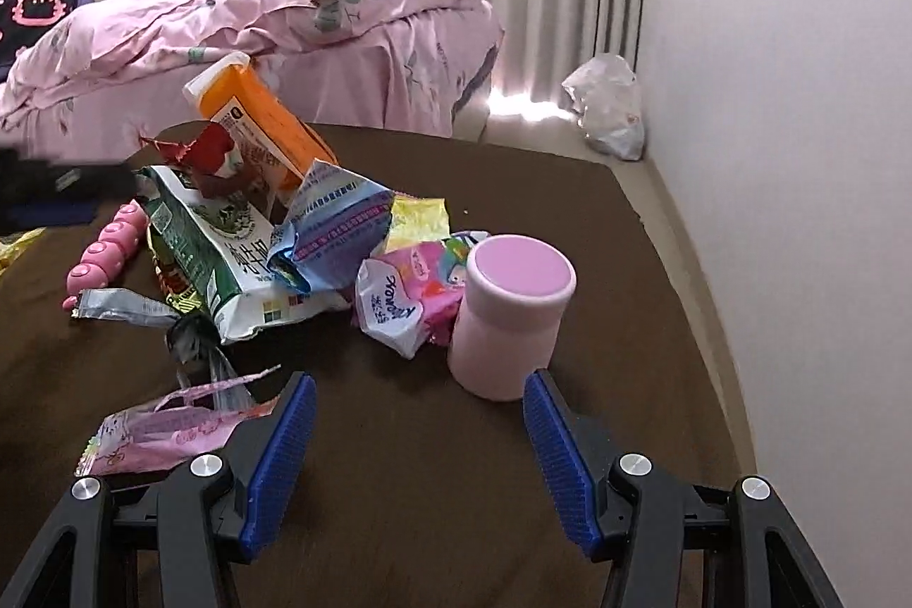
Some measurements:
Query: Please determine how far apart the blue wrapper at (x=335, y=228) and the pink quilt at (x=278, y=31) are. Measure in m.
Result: approx 0.442 metres
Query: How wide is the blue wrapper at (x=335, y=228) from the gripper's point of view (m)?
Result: It measures about 0.049 metres.
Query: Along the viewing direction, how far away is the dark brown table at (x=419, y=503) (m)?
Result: Roughly 0.163 metres.
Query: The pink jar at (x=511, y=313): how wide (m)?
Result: Approximately 0.045 metres.
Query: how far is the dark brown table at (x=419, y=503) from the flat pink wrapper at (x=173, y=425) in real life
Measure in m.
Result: That's roughly 0.111 metres.
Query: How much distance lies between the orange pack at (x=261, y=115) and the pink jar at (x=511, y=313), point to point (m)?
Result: approx 0.167 metres
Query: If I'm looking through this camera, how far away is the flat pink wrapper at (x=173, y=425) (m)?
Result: Estimated at 0.159 metres.
